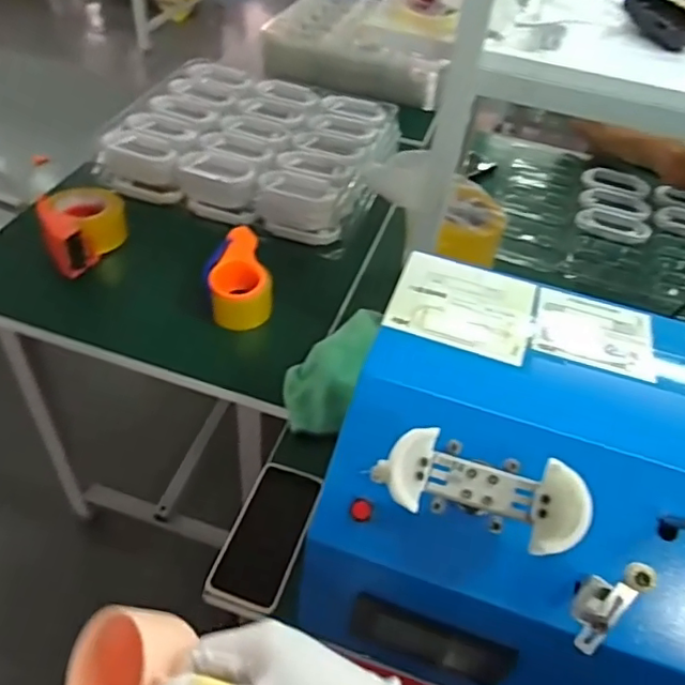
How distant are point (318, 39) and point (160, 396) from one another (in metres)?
1.07

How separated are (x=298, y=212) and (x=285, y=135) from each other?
211mm

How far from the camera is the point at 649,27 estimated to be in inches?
27.36

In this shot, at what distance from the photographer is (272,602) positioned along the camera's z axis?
0.65 meters

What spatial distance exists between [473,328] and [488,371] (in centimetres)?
4.3

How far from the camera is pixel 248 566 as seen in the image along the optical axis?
0.68m

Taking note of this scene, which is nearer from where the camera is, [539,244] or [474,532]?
[474,532]

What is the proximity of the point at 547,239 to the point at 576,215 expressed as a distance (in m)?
0.11

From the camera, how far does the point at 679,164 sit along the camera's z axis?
3.735 ft

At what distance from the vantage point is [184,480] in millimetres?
1390

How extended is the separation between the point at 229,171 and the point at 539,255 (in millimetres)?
583

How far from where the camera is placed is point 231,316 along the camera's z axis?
0.91m

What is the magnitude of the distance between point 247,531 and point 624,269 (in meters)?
0.81

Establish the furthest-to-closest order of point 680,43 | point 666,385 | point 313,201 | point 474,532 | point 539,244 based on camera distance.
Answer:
point 539,244, point 313,201, point 680,43, point 666,385, point 474,532

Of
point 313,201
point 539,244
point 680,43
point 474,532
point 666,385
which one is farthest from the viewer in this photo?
point 539,244

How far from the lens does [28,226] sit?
3.339 ft

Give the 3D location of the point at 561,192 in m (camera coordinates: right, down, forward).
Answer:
(0.452, -0.310, 1.274)

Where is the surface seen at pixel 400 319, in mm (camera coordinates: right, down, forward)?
(53, -21, 562)

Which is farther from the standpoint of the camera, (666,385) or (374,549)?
(666,385)

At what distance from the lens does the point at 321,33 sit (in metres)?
1.52

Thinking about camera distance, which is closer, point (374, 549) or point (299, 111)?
point (374, 549)

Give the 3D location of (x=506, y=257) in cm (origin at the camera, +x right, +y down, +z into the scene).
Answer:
(30.0, -15.6, 113.0)

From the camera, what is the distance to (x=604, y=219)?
121.8cm
